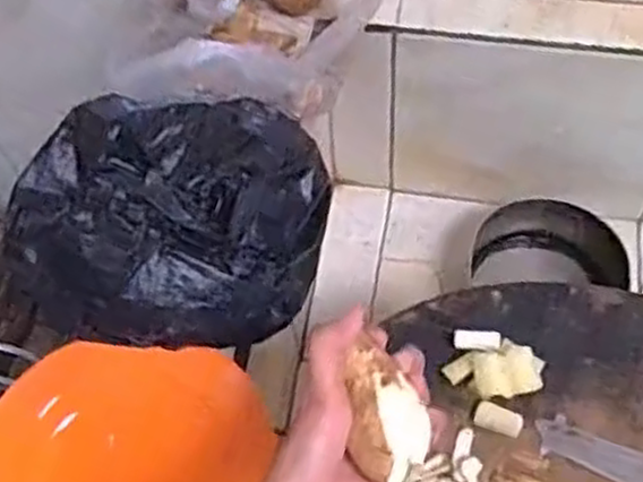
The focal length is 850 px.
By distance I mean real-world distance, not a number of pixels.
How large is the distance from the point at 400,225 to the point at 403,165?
3.17 inches

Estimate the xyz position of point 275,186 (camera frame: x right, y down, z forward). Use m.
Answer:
(-0.036, -0.043, 0.662)

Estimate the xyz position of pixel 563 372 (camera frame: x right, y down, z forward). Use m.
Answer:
(0.165, 0.090, 0.582)

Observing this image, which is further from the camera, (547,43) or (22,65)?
(22,65)

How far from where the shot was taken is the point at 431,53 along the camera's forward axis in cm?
84.7

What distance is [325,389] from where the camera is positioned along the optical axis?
433 mm

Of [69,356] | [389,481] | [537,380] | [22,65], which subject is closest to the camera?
[389,481]

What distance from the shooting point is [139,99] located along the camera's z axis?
672 millimetres

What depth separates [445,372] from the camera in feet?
1.91

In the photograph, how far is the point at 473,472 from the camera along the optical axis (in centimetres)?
55.1

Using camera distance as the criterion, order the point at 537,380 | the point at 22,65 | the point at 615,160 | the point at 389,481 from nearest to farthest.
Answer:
the point at 389,481 → the point at 537,380 → the point at 615,160 → the point at 22,65

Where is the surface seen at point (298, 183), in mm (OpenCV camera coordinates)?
(-18, -46, 681)

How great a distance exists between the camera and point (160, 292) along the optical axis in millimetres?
589

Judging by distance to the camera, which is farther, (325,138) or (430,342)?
(325,138)

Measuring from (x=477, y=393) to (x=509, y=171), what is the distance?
1.465 ft

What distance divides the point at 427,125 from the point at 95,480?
514 mm

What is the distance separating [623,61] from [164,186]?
0.47 metres

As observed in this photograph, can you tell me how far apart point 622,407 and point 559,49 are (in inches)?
15.58

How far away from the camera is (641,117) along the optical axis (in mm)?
860

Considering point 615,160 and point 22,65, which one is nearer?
point 615,160

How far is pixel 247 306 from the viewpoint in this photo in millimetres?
608

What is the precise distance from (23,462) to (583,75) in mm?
618

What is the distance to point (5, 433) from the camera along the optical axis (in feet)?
1.98
